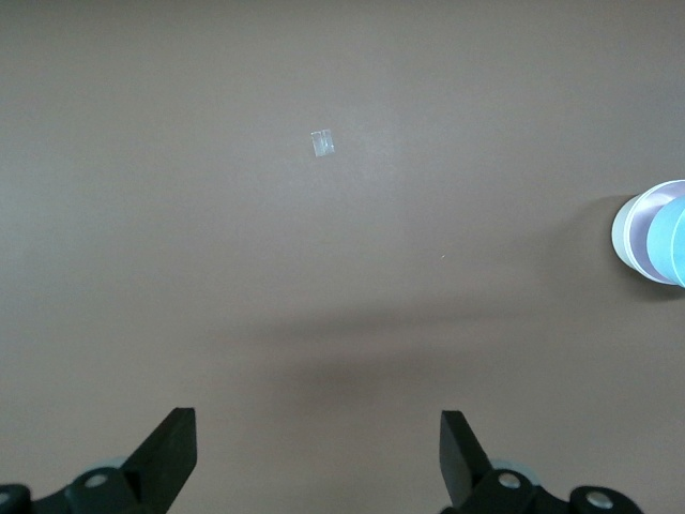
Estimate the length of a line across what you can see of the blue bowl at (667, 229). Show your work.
Real size ~ 7.7 cm
Opposite edges: (665, 205), (665, 275)
Size in pixels = 275 - 205 = 70 px
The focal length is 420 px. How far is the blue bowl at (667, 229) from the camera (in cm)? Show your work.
Distance from the camera = focal length * real size / size in pixels = 420 * 7.7 / 70 = 46.2 cm
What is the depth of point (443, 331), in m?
0.533
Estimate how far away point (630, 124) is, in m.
0.500
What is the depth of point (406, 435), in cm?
54.9
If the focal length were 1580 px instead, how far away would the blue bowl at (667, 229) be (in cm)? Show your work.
Distance from the camera = focal length * real size / size in pixels = 1580 * 7.7 / 70 = 173.8 cm
